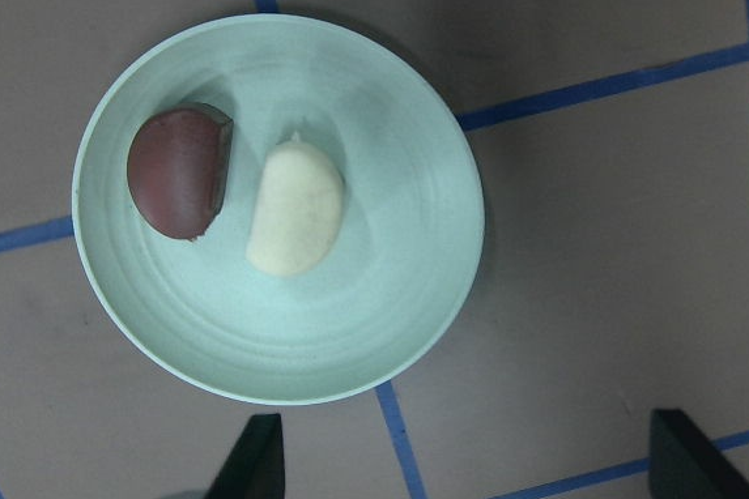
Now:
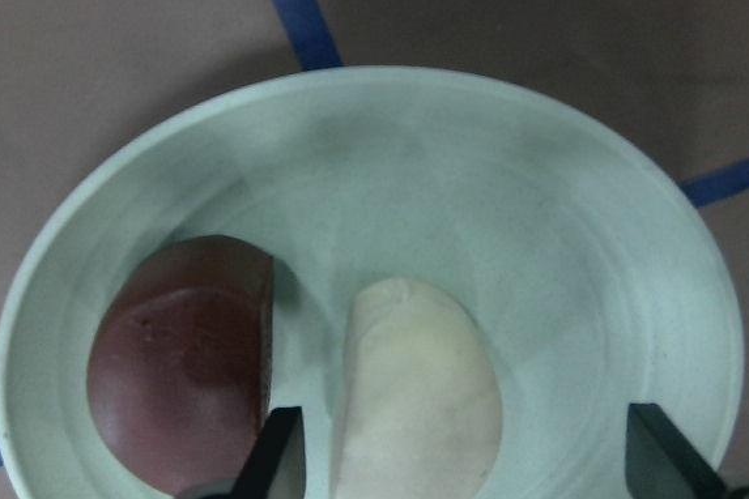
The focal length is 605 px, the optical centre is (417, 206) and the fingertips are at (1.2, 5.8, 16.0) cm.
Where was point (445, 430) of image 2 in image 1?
[307, 208]
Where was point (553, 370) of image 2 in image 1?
[388, 217]
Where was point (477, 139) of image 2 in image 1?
[347, 68]
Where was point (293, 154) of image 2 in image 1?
[250, 64]
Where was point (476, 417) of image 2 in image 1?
[325, 204]
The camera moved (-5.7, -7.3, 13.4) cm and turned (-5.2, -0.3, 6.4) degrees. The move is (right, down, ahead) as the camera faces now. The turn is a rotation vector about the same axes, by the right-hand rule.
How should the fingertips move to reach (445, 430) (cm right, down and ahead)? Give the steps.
Match in image 1: (307, 208)
Lens distortion: small
With the camera's turn undone = (307, 208) rotated by (5.2, 0.3, -6.4) degrees = (308, 165)
Parallax in y = 165 - 430 = -265 px
Pixels from centre = 165 - 206 = -41 px
Depth = (focal length * move down - pixels from centre * move ahead) / parallax = (605 * (-7.3) - (-41) * 13.4) / (-265) = (-4416.5 - (-549.4)) / (-265) = -3867.1 / (-265) = 14.6 cm
Right of the camera = (x - centre x) * depth / focal length = (445 - 417) * 14.6 / 605 = 0.7 cm
Down from the camera = (y - centre y) * depth / focal length = (430 - 206) * 14.6 / 605 = 5.4 cm
Offset = (right, down, depth) - fingertips = (0.7, 5.4, 14.6) - (1.2, 5.8, 16.0) = (-0.5, -0.4, -1.4) cm
Between the fingers? yes
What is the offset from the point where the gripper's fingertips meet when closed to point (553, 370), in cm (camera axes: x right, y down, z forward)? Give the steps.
Match in image 1: (388, 217)
Lens distortion: small
With the camera's turn undone = (388, 217) rotated by (5.2, 0.3, -6.4) degrees = (389, 165)
Parallax in y = 165 - 370 = -205 px
Pixels from centre = 165 - 206 = -41 px
Depth = (focal length * move down - pixels from centre * move ahead) / parallax = (605 * (-7.3) - (-41) * 13.4) / (-205) = (-4416.5 - (-549.4)) / (-205) = -3867.1 / (-205) = 18.9 cm
Right of the camera = (x - centre x) * depth / focal length = (553 - 417) * 18.9 / 605 = 4.2 cm
Down from the camera = (y - centre y) * depth / focal length = (370 - 206) * 18.9 / 605 = 5.1 cm
Offset = (right, down, depth) - fingertips = (4.2, 5.1, 18.9) - (1.2, 5.8, 16.0) = (3.0, -0.7, 2.9) cm
Between the fingers? no
